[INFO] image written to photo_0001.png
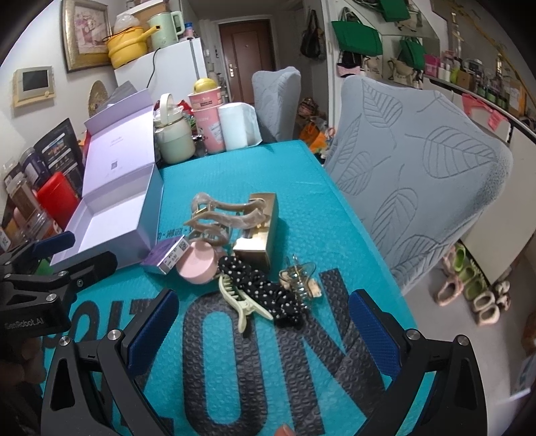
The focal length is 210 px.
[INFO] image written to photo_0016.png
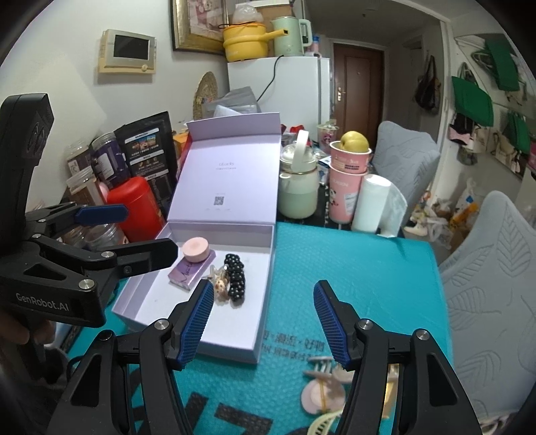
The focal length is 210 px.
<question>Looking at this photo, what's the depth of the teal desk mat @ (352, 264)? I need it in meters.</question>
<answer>It's roughly 0.343 metres from the lens.</answer>
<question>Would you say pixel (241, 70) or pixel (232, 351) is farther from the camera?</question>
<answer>Looks like pixel (241, 70).</answer>
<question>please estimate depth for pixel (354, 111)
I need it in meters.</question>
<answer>Close to 3.001 metres.</answer>
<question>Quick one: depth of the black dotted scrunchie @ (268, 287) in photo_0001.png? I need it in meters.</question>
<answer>The camera is 0.196 metres from the black dotted scrunchie @ (268, 287) in photo_0001.png.</answer>
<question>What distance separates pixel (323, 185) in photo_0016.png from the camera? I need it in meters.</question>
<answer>Depth: 0.593 metres.</answer>
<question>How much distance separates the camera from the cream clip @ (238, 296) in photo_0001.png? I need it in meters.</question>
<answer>It's roughly 0.204 metres from the lens.</answer>
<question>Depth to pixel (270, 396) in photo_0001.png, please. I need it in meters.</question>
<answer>Pixel (270, 396) in photo_0001.png sits about 0.140 metres away.</answer>
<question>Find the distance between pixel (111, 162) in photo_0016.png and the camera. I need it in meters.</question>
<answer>Depth: 0.324 metres.</answer>
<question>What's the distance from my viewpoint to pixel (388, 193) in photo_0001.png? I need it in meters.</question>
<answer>Close to 0.302 metres.</answer>
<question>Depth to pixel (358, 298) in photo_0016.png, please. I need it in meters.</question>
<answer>Around 0.292 metres.</answer>
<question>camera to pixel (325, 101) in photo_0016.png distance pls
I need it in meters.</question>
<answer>It's roughly 0.821 metres from the lens.</answer>
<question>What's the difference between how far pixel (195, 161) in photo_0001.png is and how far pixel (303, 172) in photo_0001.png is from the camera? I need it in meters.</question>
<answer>About 0.086 metres further away.</answer>
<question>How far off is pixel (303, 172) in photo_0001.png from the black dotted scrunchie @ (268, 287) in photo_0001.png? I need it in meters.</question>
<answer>About 0.256 metres.</answer>
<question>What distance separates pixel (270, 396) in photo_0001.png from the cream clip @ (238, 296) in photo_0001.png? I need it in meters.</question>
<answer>roughly 0.107 metres</answer>
